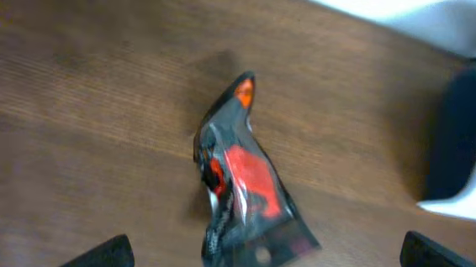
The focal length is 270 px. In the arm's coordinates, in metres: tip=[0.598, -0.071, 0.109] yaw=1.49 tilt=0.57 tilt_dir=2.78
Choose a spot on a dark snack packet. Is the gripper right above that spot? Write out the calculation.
Dark snack packet: pixel (257, 236)
Where the gripper would land: (245, 215)
Offset right in the image ≈ 0.009 m
Offset up in the image ≈ -0.016 m
Image right, in the arm's axes = (cos(yaw), sin(yaw)) = (cos(1.49), sin(1.49)) = (0.081, 0.997)
Image up, in the arm's axes = (-sin(yaw), cos(yaw)) = (-0.997, 0.081)
Move = offset right × image right + offset up × image up = 0.009 × (0.081, 0.997) + (-0.016) × (-0.997, 0.081) = (0.017, 0.008) m
Goal = tip + move = (0.598, -0.071) + (0.017, 0.008) = (0.615, -0.063) m
Distance to move = √(0.017² + 0.008²) = 0.019 m
Lined up (within 0.02 m)? 0.019 < 0.02, so yes
